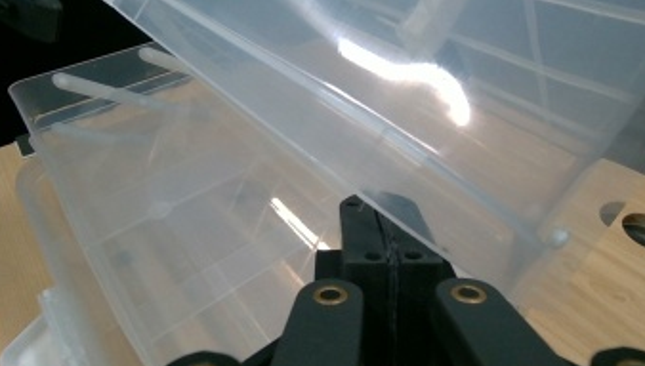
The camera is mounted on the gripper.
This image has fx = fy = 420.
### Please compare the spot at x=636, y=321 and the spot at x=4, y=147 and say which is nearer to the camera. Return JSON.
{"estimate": "spot at x=636, y=321"}

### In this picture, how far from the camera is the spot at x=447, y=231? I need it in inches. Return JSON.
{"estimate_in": 3.7}

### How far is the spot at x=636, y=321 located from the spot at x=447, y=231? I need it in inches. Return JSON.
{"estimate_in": 12.7}

